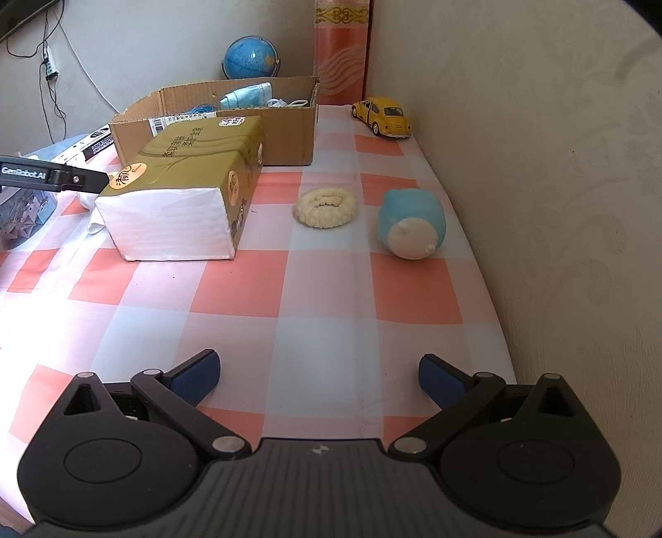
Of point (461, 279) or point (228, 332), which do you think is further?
point (461, 279)

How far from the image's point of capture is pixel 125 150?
26.8 cm

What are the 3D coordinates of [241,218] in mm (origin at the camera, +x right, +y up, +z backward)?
(-57, 47, -210)

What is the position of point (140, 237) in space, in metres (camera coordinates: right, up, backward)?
(-0.125, 0.032, -0.183)

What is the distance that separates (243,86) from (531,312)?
0.402m

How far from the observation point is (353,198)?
0.765 feet

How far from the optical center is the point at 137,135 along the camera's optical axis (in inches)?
10.08

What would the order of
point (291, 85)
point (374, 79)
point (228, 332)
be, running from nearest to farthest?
point (228, 332)
point (291, 85)
point (374, 79)

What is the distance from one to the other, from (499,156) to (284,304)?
0.186 meters

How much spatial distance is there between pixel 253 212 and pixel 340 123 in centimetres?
23.5

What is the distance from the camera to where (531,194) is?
15.3cm

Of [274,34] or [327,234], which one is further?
[274,34]

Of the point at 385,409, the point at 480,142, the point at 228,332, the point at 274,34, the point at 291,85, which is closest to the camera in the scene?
the point at 385,409

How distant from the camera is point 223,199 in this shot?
16.8cm

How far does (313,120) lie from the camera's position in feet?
0.847

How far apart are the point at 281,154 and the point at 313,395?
23.3 cm

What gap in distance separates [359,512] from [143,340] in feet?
0.539

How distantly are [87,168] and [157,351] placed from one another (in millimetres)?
367

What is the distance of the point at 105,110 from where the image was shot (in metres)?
1.039

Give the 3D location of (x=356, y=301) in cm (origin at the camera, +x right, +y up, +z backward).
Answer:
(2.0, -1.0, -18.2)

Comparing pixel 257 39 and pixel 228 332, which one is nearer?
pixel 228 332

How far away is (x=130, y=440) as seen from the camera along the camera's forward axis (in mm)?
48

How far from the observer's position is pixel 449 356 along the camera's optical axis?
0.522 ft
